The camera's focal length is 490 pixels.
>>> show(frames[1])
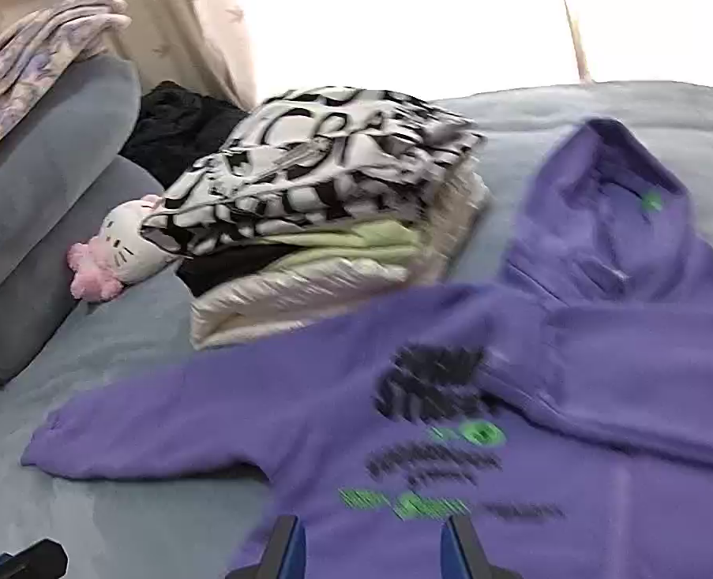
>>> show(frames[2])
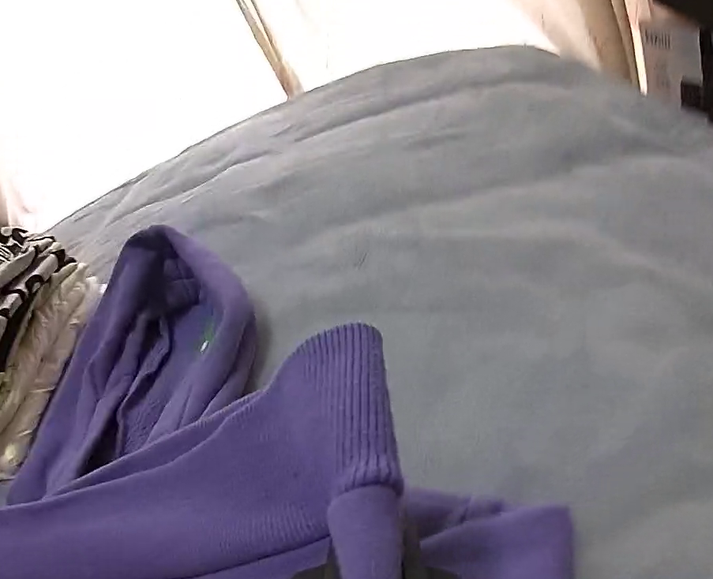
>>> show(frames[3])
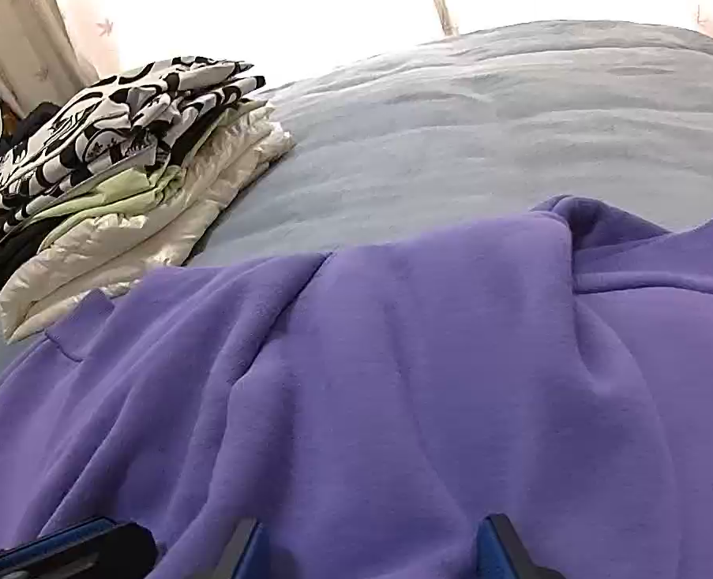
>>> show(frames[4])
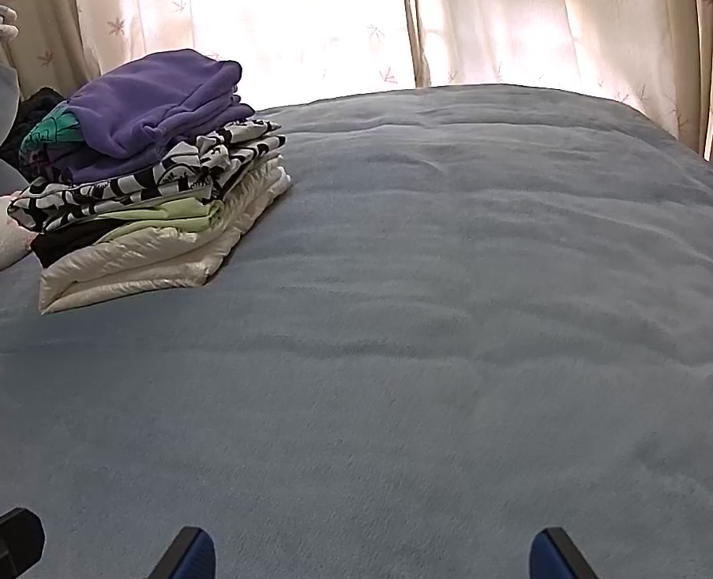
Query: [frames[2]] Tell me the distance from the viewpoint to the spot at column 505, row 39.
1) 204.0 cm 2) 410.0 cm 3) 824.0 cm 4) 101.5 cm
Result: 4
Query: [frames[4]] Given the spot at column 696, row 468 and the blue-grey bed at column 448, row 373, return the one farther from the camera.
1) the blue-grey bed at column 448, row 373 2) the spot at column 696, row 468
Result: 1
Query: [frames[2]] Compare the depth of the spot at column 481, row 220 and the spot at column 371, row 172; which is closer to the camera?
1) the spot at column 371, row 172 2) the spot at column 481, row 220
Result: 2
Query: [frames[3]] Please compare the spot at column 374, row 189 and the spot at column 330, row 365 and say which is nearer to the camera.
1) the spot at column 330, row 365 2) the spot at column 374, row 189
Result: 1
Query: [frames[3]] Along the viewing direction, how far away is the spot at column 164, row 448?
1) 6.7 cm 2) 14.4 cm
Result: 2
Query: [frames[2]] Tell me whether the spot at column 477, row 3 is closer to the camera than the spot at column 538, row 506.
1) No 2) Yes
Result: 1
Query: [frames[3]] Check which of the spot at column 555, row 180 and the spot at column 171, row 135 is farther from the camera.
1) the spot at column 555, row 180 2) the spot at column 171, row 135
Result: 2
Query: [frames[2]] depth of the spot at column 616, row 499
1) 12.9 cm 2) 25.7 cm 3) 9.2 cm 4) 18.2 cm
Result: 4
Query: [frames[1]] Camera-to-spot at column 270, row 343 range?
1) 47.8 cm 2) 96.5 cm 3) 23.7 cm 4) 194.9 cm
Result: 1
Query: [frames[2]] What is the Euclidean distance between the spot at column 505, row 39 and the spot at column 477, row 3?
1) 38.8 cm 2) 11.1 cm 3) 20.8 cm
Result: 2
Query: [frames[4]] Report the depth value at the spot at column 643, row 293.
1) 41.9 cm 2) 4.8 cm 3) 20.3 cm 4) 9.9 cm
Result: 1
